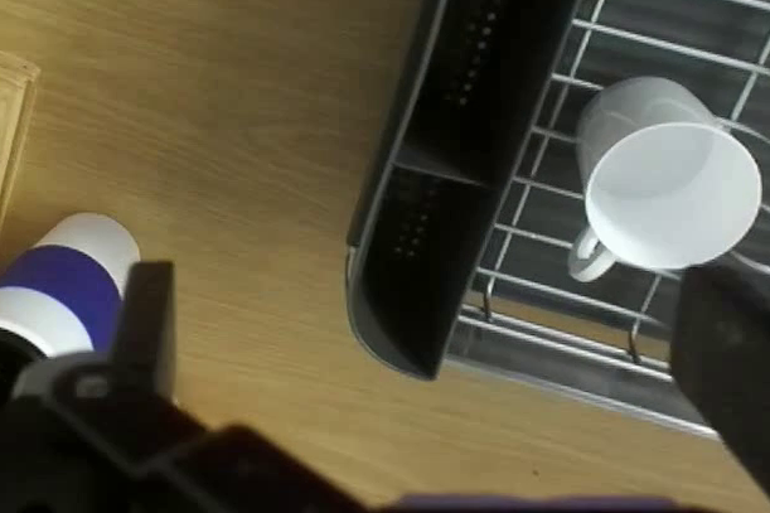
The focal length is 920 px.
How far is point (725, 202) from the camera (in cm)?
41.6
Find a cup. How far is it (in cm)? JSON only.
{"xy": [671, 192], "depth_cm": 42.2}
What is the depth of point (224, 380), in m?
0.673
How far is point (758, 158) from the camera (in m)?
0.500
